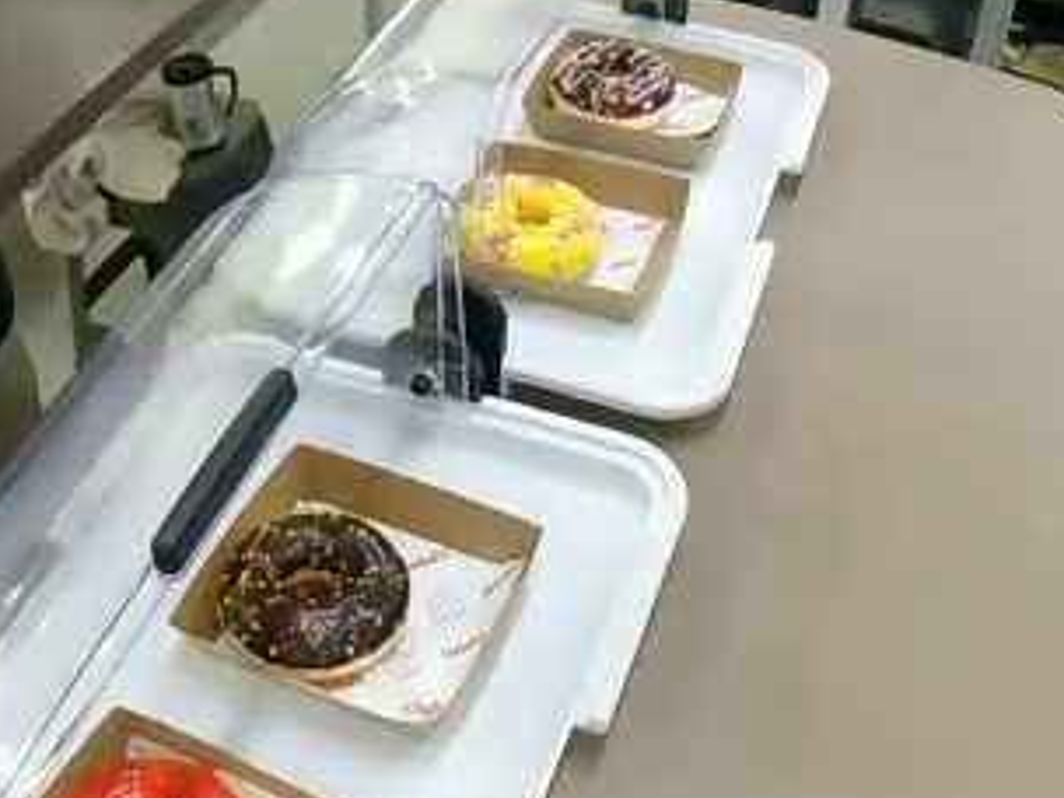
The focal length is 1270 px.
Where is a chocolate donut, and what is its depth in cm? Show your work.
Position in the image: (313, 596)
Opposite edges: (235, 552), (398, 634)
Size in the image = sqrt((398 - 235)^2 + (634 - 552)^2) = 182 px
True size: about 9.2 cm
Depth = focal length * true size / size in the image = 1270 * 9.2 / 182 = 64.2 cm
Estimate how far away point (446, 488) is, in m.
0.669
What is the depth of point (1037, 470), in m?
0.706
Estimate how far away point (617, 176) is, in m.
0.820
